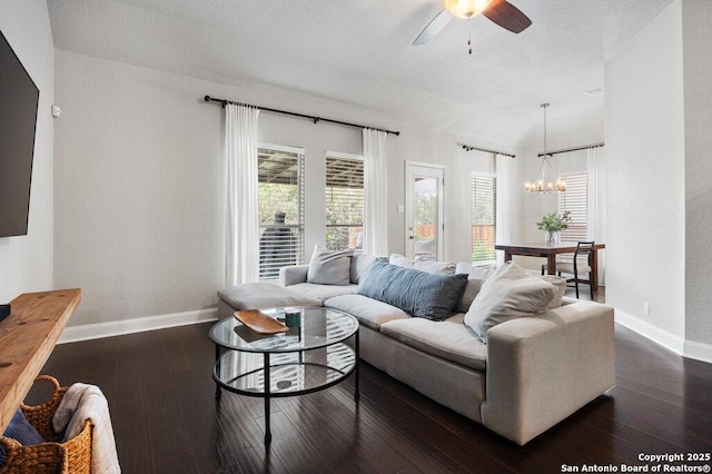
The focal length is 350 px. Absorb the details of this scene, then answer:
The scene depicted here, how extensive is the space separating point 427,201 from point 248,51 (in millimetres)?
3691

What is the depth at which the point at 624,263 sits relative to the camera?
3.98m

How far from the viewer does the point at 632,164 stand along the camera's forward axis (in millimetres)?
3824

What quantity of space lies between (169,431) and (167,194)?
2.73 metres

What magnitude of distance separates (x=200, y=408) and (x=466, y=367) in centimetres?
166

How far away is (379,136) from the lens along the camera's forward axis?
548 cm

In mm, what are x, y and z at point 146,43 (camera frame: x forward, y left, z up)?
(3555, 2118, 1950)

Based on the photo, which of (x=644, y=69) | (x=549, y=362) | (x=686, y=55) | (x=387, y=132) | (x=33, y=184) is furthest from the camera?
(x=387, y=132)

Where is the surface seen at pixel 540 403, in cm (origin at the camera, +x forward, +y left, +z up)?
(185, -97, -87)

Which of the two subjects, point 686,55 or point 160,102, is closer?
point 686,55

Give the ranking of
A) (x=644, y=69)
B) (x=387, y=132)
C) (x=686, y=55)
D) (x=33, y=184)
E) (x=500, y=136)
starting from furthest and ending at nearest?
1. (x=500, y=136)
2. (x=387, y=132)
3. (x=644, y=69)
4. (x=686, y=55)
5. (x=33, y=184)

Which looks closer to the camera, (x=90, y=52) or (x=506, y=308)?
(x=506, y=308)

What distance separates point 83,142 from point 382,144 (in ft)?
12.2

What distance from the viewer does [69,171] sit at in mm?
3453

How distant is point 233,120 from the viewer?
4211 mm

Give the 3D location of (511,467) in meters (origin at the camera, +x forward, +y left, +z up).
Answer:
(1.65, -0.73, -1.09)

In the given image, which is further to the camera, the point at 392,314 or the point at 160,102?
the point at 160,102

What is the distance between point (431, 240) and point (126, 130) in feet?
15.5

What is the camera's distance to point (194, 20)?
3.40m

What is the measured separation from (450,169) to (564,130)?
259 cm

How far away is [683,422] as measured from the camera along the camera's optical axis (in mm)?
2006

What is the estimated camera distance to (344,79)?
462 centimetres

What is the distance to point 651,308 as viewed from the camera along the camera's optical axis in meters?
3.55
